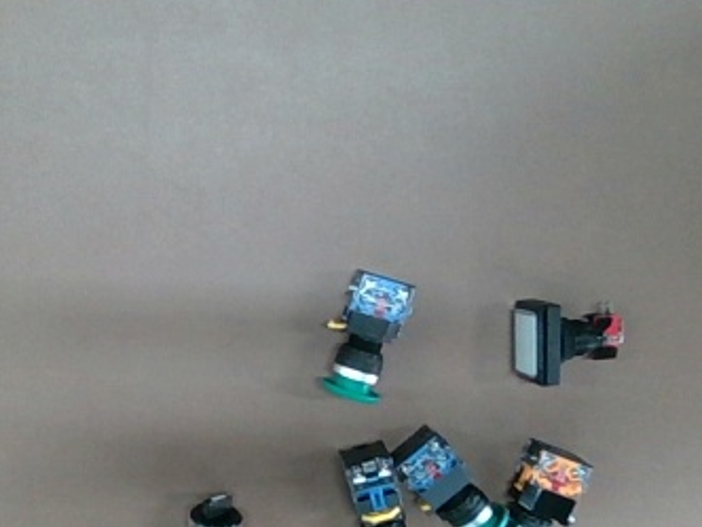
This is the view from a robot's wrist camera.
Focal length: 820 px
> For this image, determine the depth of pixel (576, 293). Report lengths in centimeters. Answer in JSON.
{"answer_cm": 55.1}
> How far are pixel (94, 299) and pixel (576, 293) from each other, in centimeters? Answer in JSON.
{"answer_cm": 30.9}
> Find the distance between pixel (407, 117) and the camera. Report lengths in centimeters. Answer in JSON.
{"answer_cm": 52.3}
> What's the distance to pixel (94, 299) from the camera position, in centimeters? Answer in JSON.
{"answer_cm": 50.7}
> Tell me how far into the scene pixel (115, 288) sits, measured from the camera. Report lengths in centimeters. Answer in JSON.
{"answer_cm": 50.8}
